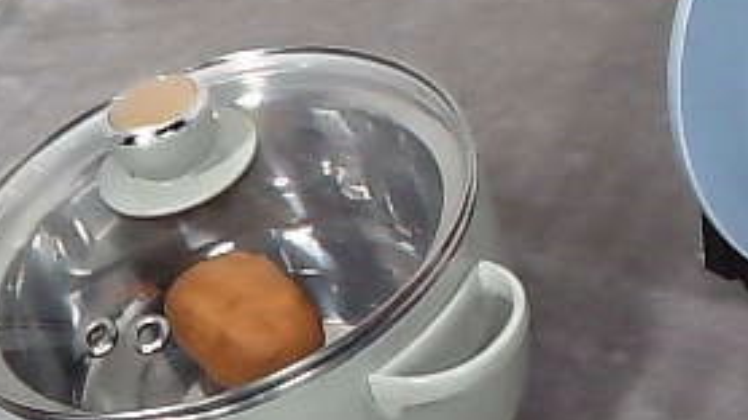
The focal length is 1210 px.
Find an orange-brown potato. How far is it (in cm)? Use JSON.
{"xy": [246, 321], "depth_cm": 52.9}
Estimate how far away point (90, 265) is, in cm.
55.3
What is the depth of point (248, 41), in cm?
89.7
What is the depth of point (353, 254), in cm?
57.7
